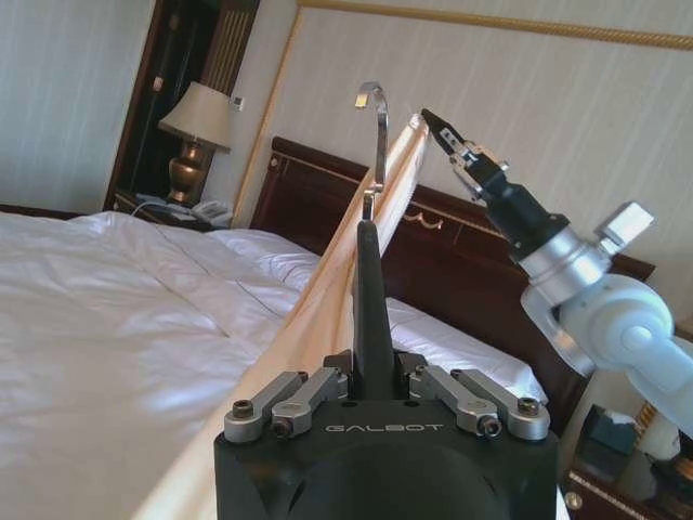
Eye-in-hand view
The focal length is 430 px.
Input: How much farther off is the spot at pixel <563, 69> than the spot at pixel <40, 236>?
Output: Close to 39 cm.
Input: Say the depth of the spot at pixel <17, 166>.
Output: Looks like 305 cm.
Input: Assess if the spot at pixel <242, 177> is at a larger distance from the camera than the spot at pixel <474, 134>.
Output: Yes.
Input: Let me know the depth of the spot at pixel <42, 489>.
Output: 55 cm or so.
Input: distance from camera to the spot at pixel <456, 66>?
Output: Roughly 199 cm.
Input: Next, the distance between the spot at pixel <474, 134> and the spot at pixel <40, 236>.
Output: It comes to 174 cm.
